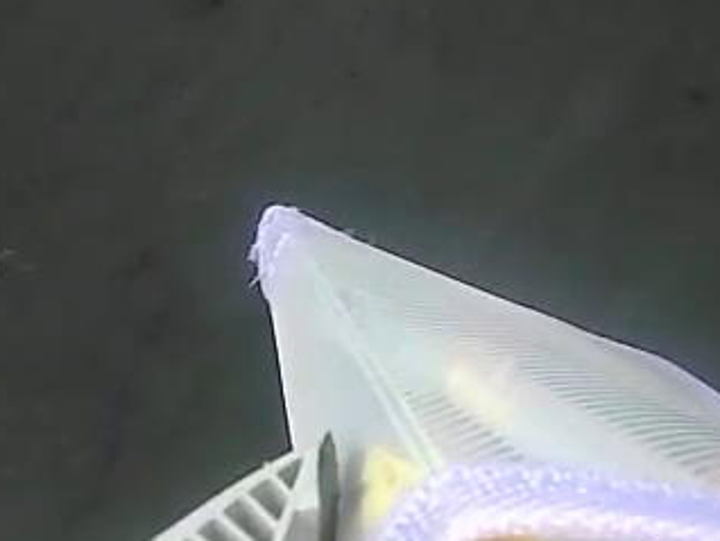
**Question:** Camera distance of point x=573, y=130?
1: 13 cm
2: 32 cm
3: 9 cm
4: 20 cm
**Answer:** 2

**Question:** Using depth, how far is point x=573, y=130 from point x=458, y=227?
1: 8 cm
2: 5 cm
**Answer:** 2

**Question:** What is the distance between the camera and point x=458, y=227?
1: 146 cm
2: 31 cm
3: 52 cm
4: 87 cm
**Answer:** 2

